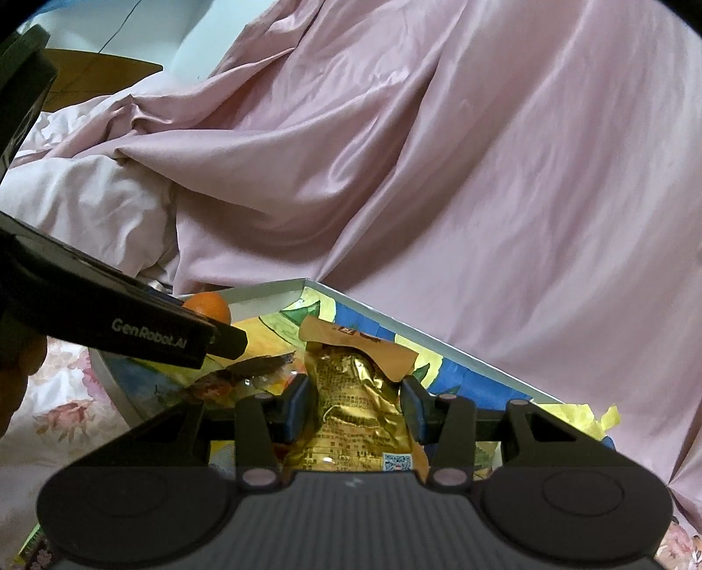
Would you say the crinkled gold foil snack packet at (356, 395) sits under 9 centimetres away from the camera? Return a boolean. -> false
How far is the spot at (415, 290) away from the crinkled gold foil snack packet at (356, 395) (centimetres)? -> It comes to 31.9 centimetres.
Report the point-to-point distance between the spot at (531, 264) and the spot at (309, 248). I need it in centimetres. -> Around 27.1 centimetres.
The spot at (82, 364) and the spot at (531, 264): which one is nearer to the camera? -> The spot at (82, 364) is nearer.
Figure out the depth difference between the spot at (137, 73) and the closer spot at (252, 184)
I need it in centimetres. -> Approximately 46.1 centimetres.
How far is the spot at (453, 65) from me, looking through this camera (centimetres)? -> 26.9 centimetres.
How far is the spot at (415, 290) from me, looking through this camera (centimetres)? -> About 42.9 centimetres from the camera.
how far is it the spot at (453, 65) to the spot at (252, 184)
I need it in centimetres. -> I'd say 25.2 centimetres.
